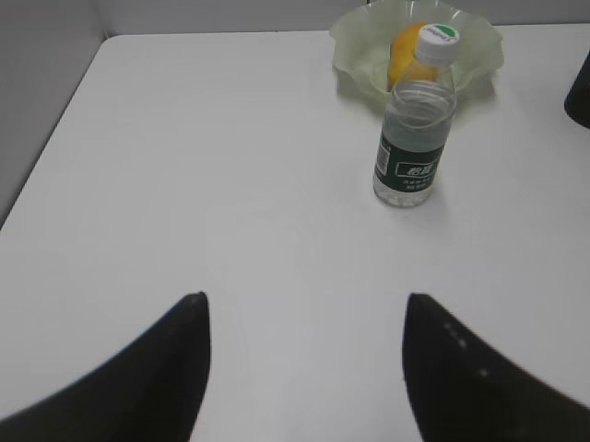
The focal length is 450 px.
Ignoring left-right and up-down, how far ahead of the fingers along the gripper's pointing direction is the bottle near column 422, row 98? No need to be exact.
About 27 cm along the axis.
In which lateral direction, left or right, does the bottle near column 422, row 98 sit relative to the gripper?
I'm going with right.
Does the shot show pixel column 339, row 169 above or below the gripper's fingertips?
In the shot, pixel column 339, row 169 is above the gripper's fingertips.
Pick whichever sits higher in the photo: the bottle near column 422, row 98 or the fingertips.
The bottle near column 422, row 98 is higher in the photo.
